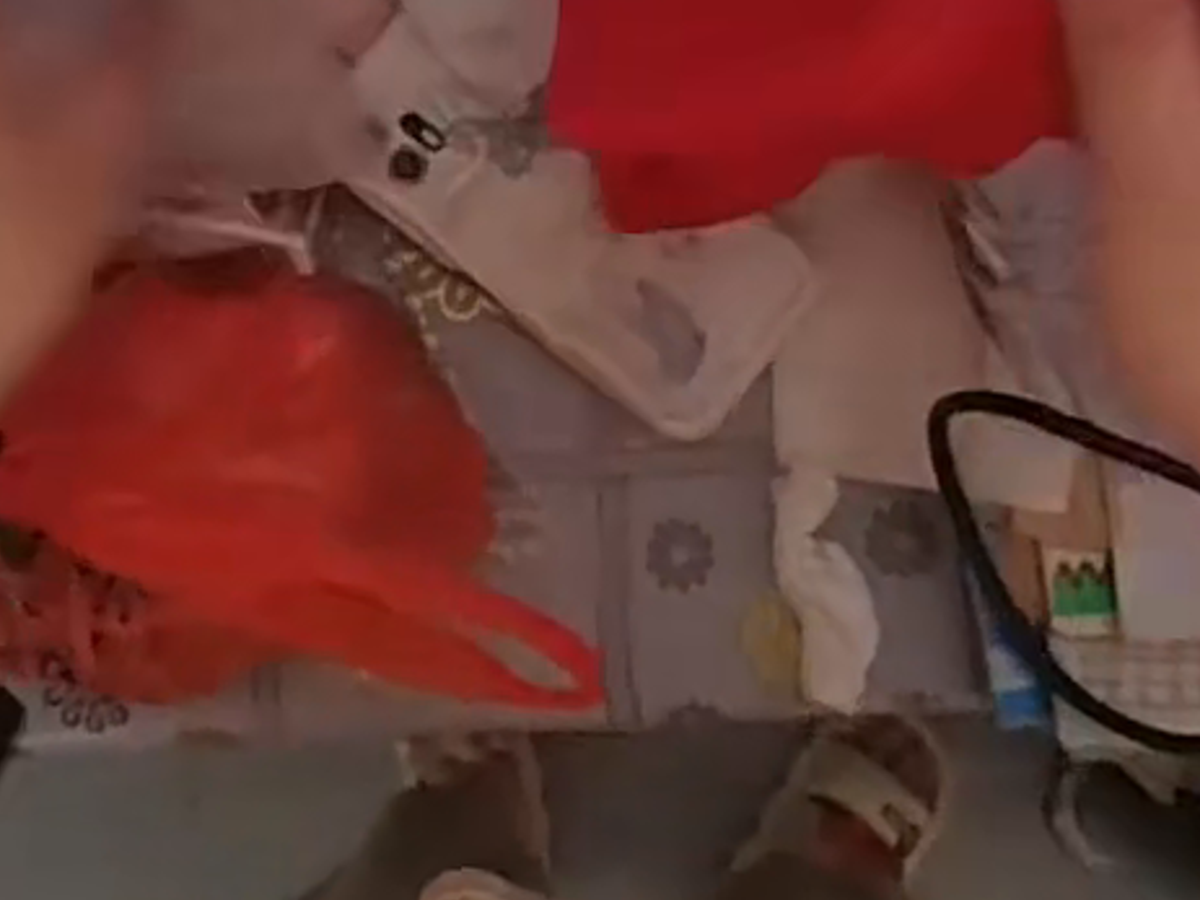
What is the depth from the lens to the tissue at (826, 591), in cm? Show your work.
Opposite edges: (798, 465), (851, 711)
Actual span parallel to the image plane ≈ 8.2 cm
Span in the image = sqrt((851 - 798)^2 + (711 - 465)^2) = 252 px
Focal length ≈ 1560 px
Distance from the camera = focal length * actual span / span in the image = 1560 * 8.2 / 252 = 50.8 cm
